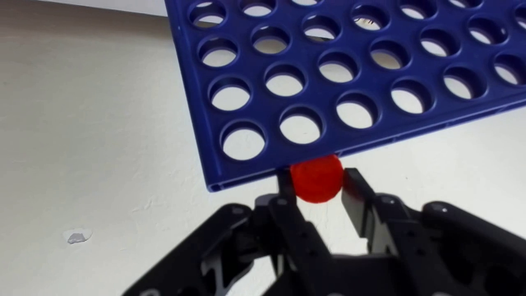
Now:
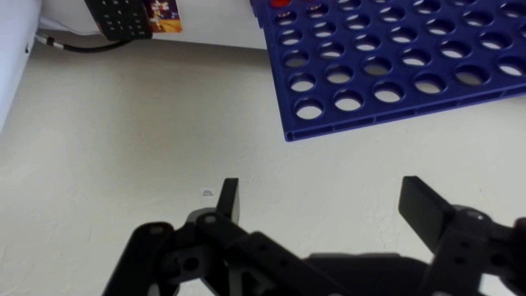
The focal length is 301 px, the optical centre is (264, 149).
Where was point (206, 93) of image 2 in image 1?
[72, 76]
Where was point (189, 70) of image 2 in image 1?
[39, 39]
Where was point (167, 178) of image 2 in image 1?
[1, 222]
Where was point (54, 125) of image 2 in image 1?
out of view
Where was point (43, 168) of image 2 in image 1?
out of view
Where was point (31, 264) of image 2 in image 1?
out of view
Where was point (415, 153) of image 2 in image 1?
hidden
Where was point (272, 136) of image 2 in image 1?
[175, 138]
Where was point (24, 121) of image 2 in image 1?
out of view
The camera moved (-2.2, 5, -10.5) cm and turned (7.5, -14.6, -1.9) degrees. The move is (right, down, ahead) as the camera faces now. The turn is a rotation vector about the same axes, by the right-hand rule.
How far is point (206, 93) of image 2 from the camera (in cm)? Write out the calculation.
Same point in image 1: (72, 76)
Lens distortion: small
Without the rotation = (72, 76) rotated by (-7.5, 14.6, 1.9) degrees = (171, 118)
Disparity in x = 171 - 206 = -35 px
Pixels from centre = 171 - 264 = -93 px
Depth = (focal length × move right - pixels from centre × move ahead) / disparity = (301 × (-2.2) - (-93) × (-10.5)) / (-35) = (-662.2 - 976.5) / (-35) = -1638.7 / (-35) = 46.8 cm
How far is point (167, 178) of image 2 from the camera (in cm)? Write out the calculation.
Same point in image 1: (1, 222)
Lens distortion: small
Without the rotation = (1, 222) rotated by (-7.5, 14.6, 1.9) degrees = (105, 243)
Disparity in y = 243 - 178 = 65 px
Pixels from centre = 243 - 149 = 94 px
Depth = (focal length × move down - pixels from centre × move ahead) / disparity = (301 × 5 - 94 × (-10.5)) / 65 = (1505 - (-987)) / 65 = 2492 / 65 = 38.3 cm
